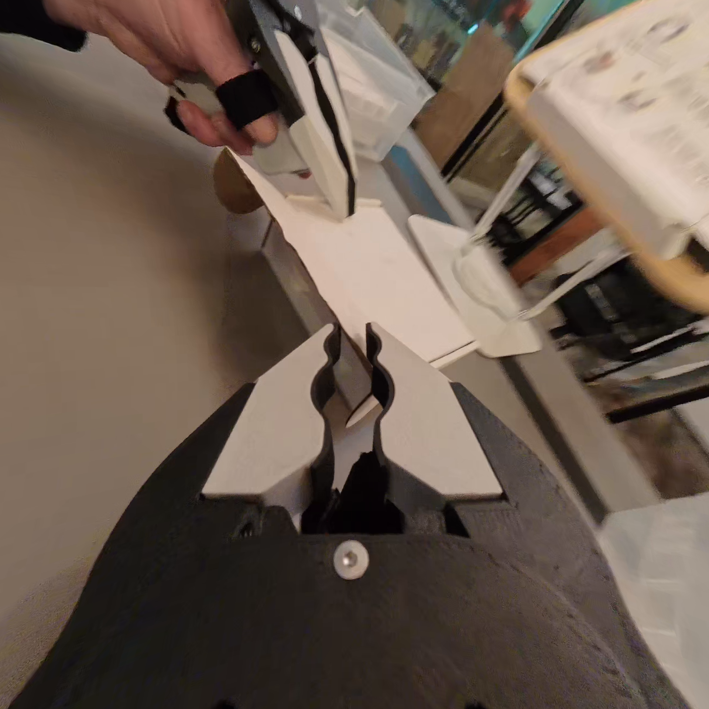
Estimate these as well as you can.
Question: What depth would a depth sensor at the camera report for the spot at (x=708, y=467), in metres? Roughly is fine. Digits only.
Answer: 2.97

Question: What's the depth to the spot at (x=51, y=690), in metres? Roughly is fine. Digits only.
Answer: 0.04

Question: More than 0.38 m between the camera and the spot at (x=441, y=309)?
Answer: No

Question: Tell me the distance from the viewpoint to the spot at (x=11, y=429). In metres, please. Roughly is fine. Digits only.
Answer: 0.12

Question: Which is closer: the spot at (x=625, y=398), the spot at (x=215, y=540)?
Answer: spot at (x=215, y=540)

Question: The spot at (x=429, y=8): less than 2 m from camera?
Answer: No

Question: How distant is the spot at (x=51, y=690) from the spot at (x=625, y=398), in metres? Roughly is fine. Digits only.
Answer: 3.50

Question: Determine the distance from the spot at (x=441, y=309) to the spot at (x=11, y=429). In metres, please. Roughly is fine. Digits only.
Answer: 0.25

